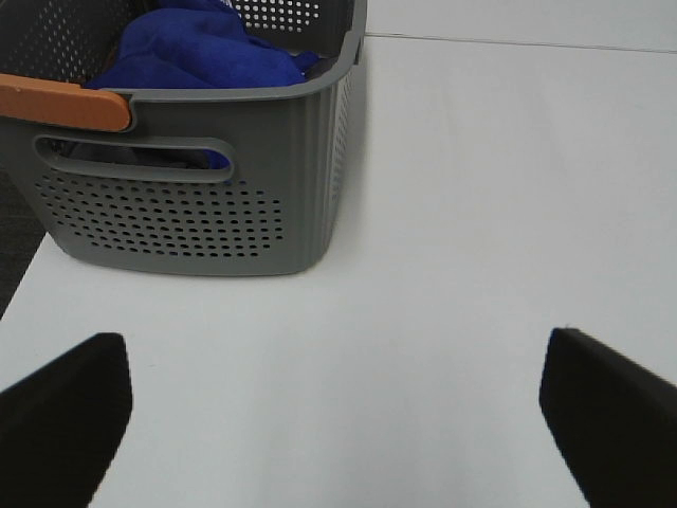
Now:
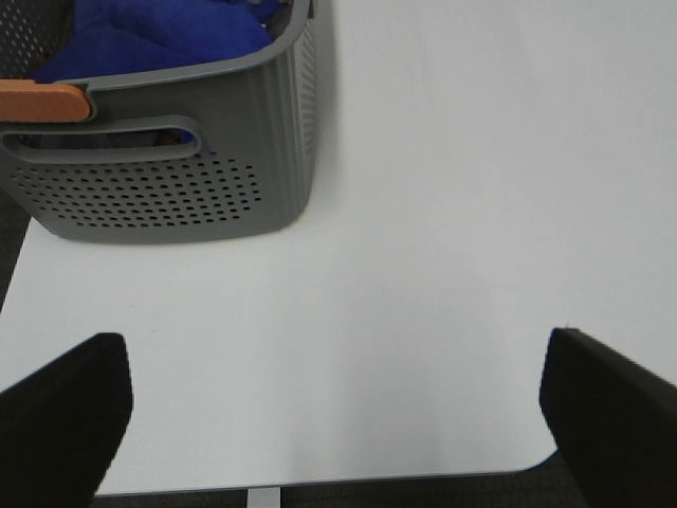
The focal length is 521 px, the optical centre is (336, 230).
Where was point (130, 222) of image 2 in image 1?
[146, 248]
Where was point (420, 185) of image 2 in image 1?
[443, 245]
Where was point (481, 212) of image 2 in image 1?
[505, 278]
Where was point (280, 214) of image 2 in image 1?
[299, 256]
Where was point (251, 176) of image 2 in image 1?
[276, 211]
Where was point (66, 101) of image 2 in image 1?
[107, 108]
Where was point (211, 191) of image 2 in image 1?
[233, 222]
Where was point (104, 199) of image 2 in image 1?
[124, 219]
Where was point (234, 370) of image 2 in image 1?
[231, 416]
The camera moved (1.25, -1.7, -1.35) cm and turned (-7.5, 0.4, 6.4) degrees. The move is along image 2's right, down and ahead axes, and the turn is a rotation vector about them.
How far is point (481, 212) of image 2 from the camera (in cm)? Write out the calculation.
In image 1: (505, 278)
Lens distortion: small
Corrected for the turn = (505, 278) rotated by (7.5, -0.4, -6.4) degrees = (501, 191)
Parallax in y = 191 − 212 = -21 px
Pixels from centre = 191 − 230 = -39 px
Depth = (focal length × move down − pixels from centre × move ahead) / parallax = (521 × (-1.7) − (-39) × (-1.35)) / (-21) = (-885.7 − 52.65) / (-21) = -938.35 / (-21) = 44.7 cm
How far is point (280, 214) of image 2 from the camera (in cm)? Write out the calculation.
In image 1: (299, 256)
Lens distortion: small
Corrected for the turn = (299, 256) rotated by (7.5, -0.4, -6.4) degrees = (295, 192)
Parallax in y = 192 − 214 = -22 px
Pixels from centre = 192 − 230 = -38 px
Depth = (focal length × move down − pixels from centre × move ahead) / parallax = (521 × (-1.7) − (-38) × (-1.35)) / (-22) = (-885.7 − 51.3) / (-22) = -937 / (-22) = 42.6 cm
